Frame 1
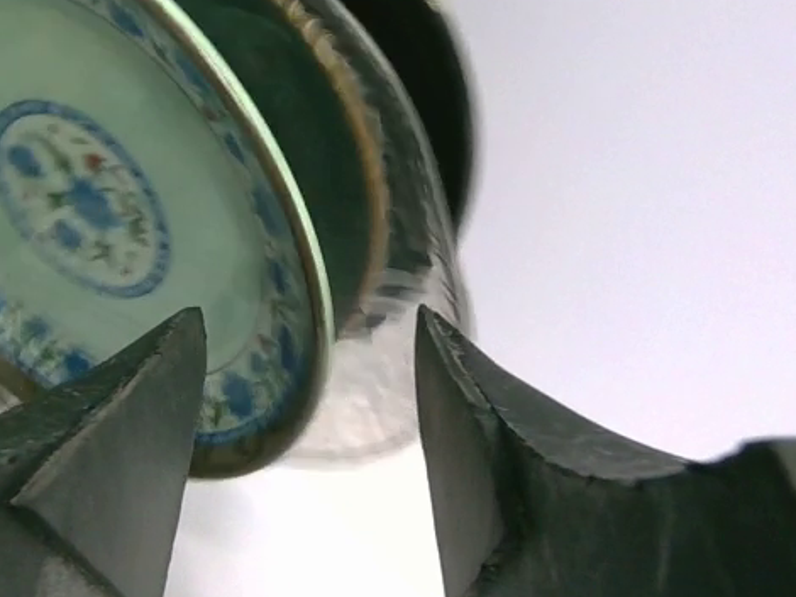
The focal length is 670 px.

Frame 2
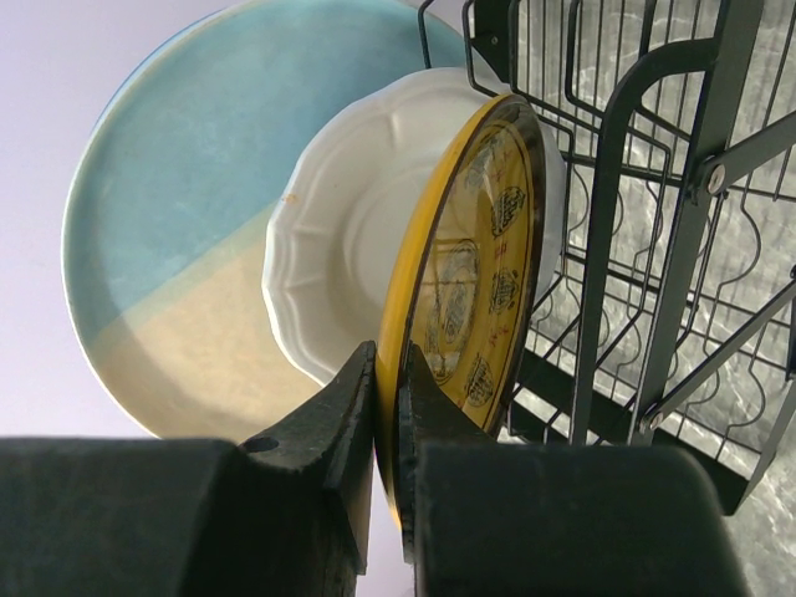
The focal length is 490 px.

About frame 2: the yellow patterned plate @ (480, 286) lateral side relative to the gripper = right
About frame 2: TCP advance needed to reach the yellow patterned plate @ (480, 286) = 5 cm
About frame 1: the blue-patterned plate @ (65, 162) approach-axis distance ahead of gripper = 4 cm
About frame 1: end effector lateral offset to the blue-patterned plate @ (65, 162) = 6 cm left
